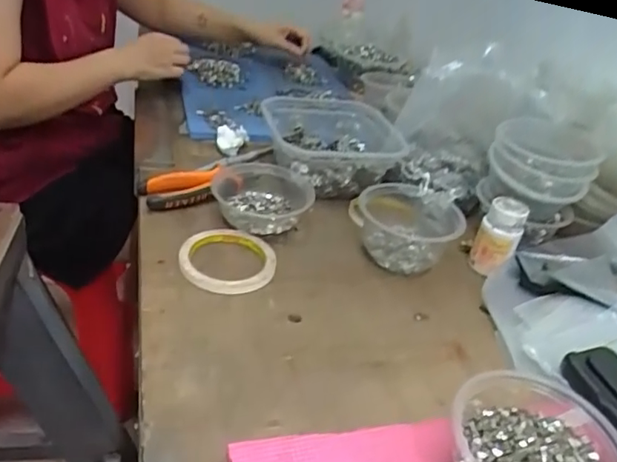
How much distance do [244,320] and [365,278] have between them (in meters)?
0.155

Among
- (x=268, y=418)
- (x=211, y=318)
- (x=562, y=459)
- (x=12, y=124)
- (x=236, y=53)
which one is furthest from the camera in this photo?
(x=236, y=53)

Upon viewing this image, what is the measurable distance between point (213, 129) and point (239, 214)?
0.249 m

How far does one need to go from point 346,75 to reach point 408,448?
81.6cm

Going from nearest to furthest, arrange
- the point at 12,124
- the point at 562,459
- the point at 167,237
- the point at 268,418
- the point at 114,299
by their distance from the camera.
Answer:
the point at 562,459
the point at 268,418
the point at 167,237
the point at 12,124
the point at 114,299

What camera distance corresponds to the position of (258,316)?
1.675ft

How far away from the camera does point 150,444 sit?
0.396m

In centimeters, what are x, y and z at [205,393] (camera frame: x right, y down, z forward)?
(-8.0, 12.7, 43.5)

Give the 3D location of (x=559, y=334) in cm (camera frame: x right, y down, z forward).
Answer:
(24.7, 10.2, 54.6)

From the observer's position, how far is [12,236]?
63.5 centimetres

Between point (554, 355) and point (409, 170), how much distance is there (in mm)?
291

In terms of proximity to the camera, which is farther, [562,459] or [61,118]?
[61,118]

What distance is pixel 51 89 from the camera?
30.65 inches

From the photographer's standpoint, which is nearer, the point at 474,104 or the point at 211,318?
the point at 211,318

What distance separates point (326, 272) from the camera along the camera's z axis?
0.594 meters

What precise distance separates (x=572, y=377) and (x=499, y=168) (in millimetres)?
260

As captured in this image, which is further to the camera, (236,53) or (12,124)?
(236,53)

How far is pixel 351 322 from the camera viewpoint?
1.725 feet

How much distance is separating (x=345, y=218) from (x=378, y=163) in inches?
3.08

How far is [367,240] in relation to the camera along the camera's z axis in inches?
24.58

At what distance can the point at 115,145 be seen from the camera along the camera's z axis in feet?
2.802

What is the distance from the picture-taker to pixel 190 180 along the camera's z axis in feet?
2.188

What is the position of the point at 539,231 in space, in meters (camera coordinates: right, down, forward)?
(0.268, 0.000, 0.646)
